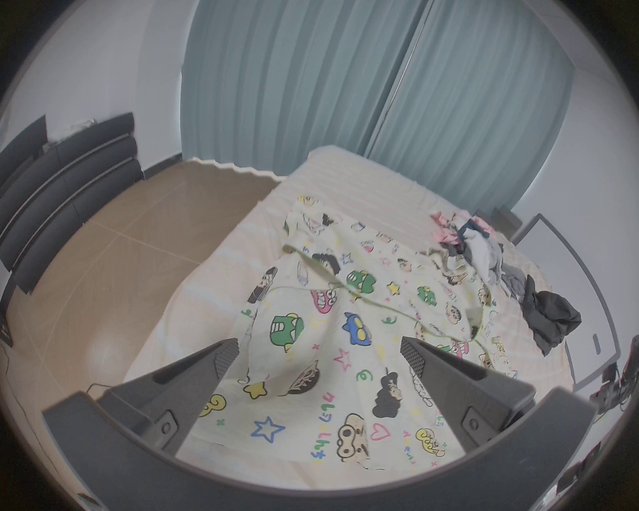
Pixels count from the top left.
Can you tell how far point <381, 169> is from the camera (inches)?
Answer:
Approx. 37.7 in
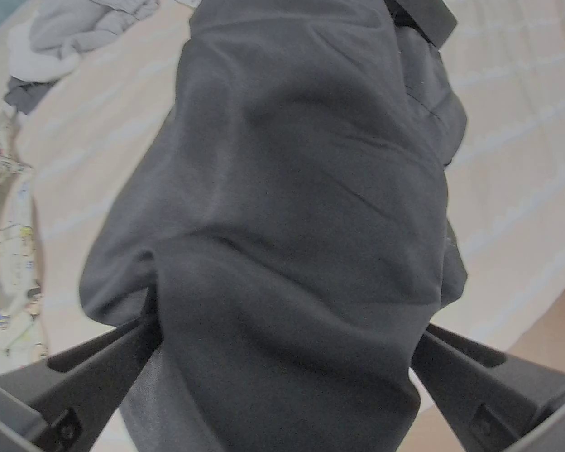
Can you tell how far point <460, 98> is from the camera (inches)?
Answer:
Approx. 7.6 in
